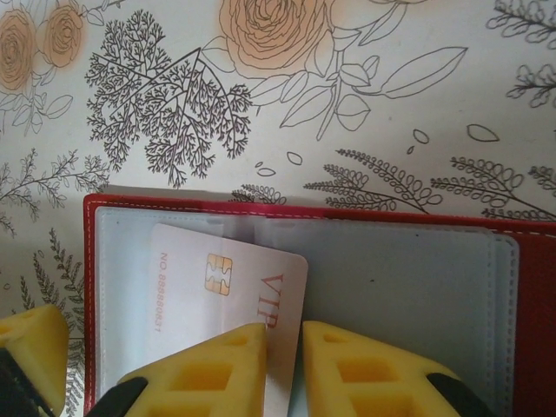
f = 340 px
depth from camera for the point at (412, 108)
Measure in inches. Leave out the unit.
3.3
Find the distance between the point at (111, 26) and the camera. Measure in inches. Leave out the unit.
5.3
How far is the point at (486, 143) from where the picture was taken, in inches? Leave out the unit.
3.1
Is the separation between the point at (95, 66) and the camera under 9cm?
No
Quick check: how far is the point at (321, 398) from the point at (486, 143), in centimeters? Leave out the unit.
6.6
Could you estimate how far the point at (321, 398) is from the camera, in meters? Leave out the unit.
0.060
